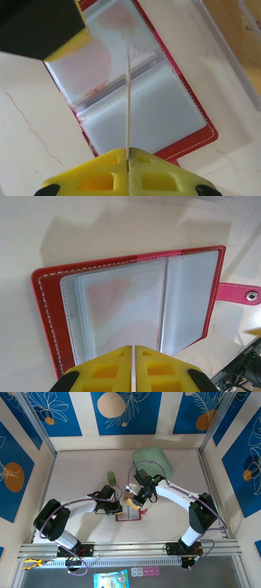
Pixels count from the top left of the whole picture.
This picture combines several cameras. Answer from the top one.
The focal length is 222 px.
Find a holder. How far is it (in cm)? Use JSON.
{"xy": [193, 132], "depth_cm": 17.4}
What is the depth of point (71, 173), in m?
0.069
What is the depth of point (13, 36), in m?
0.121
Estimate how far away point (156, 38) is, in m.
0.182
